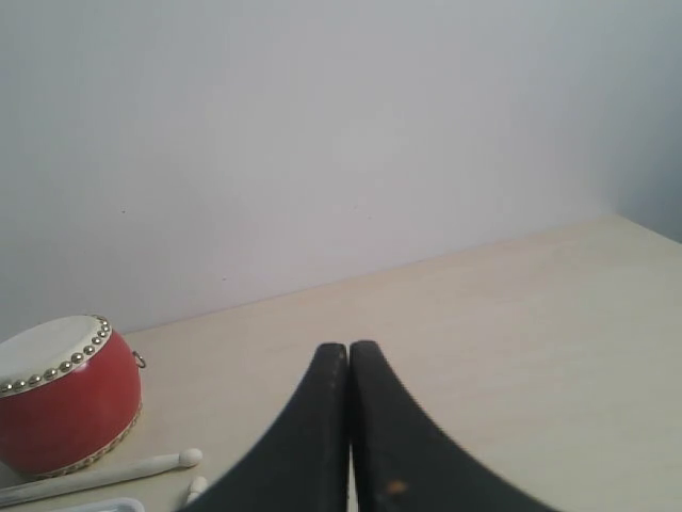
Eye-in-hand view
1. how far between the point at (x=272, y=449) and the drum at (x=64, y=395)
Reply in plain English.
My estimate is 44.1 centimetres.
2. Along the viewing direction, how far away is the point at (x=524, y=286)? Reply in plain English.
59.7 centimetres.
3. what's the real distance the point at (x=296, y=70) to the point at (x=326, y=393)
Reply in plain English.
Roughly 54.4 centimetres.
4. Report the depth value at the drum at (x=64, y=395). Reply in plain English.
44.4 centimetres, roughly.
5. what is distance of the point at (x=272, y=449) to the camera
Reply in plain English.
I'd estimate 7.6 centimetres.
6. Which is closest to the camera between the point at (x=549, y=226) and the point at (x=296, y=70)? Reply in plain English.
It looks like the point at (x=296, y=70) is nearer.
